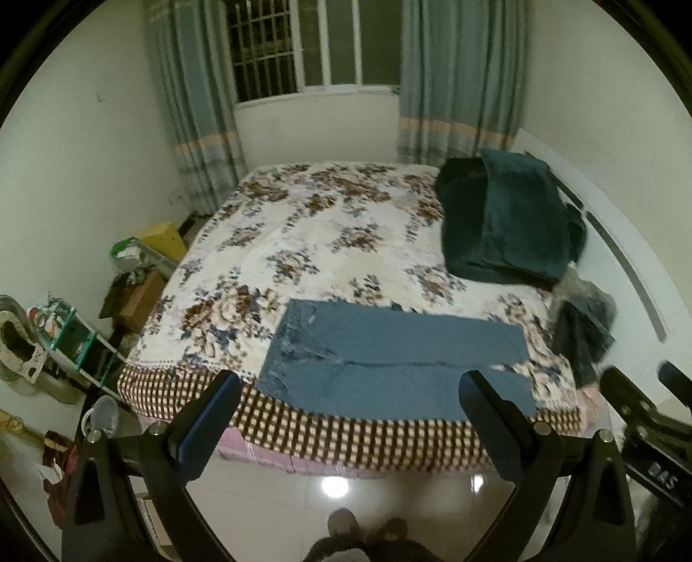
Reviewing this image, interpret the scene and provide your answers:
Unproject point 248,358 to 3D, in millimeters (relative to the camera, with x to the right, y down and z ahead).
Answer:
(-302, 203, 759)

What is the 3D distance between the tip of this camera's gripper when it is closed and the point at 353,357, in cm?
64.7

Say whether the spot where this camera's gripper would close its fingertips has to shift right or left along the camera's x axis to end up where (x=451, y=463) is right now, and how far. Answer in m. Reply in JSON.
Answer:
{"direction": "right", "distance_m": 0.279}

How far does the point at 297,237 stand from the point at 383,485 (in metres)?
1.114

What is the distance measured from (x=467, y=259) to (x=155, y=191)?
2264 millimetres

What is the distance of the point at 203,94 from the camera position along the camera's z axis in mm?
1344

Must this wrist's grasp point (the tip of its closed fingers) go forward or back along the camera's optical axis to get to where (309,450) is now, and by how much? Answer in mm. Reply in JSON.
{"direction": "forward", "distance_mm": 467}

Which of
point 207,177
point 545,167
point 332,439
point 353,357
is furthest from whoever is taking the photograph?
point 207,177

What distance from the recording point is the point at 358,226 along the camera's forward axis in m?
1.157

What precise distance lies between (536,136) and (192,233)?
2830mm

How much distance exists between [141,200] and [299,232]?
1498 mm

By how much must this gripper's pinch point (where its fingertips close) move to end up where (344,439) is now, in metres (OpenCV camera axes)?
(-0.005, 0.343, 0.476)

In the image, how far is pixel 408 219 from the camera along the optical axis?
3.869ft

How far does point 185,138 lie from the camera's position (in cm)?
162.0

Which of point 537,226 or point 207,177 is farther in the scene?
point 207,177

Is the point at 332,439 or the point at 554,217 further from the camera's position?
the point at 554,217

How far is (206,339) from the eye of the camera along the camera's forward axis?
0.807 meters

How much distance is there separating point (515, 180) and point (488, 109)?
0.899m

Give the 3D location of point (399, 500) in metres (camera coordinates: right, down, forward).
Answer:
(0.215, 0.846, 0.818)

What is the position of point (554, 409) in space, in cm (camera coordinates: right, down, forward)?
(66.0, 37.1, 58.9)

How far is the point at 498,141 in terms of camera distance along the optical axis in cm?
142.4

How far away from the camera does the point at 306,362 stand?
29.44 inches

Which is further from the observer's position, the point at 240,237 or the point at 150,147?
the point at 150,147

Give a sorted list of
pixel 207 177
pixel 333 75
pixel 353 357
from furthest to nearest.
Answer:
pixel 207 177
pixel 333 75
pixel 353 357

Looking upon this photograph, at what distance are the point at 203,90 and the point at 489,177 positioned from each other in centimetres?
197.8

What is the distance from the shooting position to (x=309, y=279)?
37.83 inches

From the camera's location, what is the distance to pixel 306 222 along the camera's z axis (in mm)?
1192
